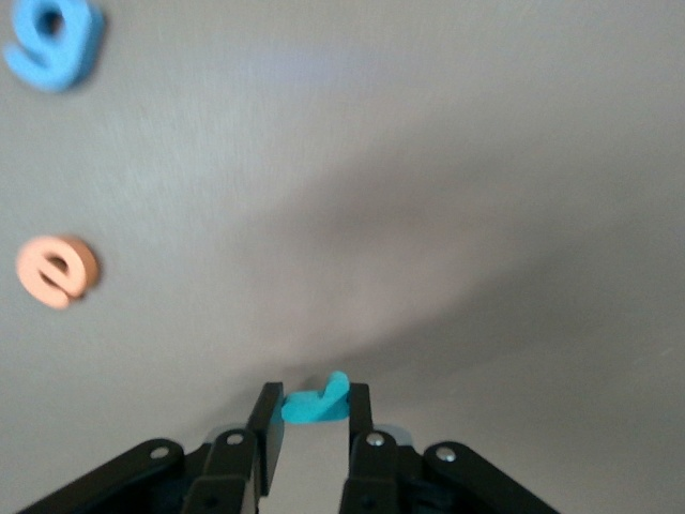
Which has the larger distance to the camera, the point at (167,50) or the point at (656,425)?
The point at (656,425), by depth.
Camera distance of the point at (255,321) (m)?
Somewhere near 0.172 meters.
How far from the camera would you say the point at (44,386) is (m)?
0.175 meters.
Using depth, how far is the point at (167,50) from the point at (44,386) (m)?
Approximately 0.148 meters.
